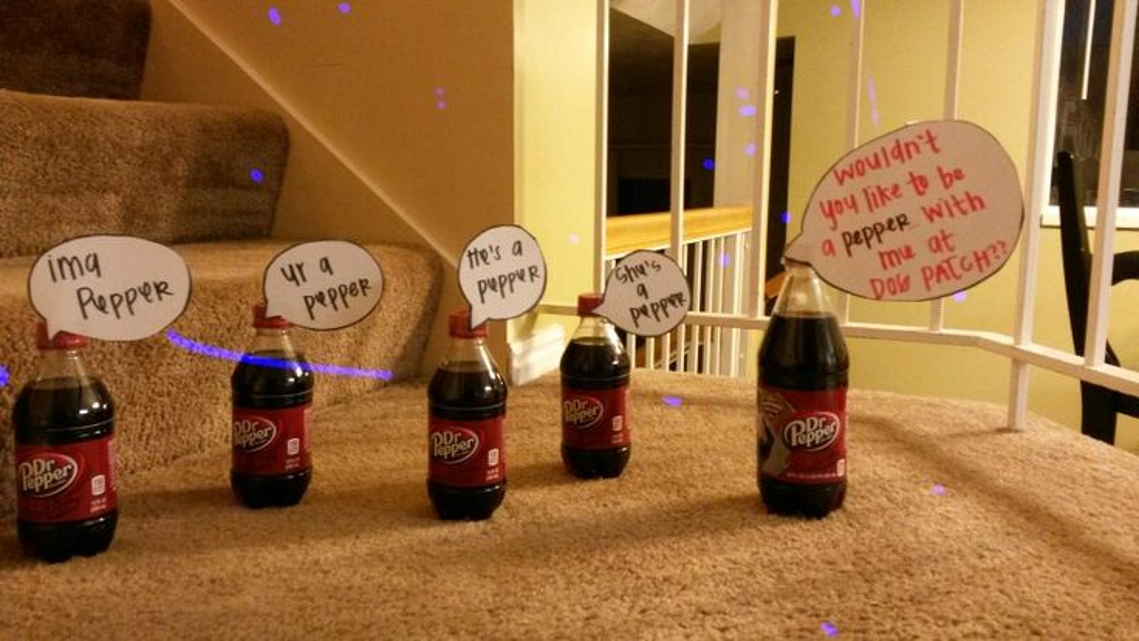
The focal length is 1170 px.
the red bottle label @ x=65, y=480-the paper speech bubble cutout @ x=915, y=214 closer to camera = red bottle label
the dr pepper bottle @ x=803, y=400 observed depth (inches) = 38.6
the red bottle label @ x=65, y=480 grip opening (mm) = 74
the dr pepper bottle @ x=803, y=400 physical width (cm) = 7.1
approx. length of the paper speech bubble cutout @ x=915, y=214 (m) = 0.219
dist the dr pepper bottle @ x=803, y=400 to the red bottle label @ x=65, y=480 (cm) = 58.6
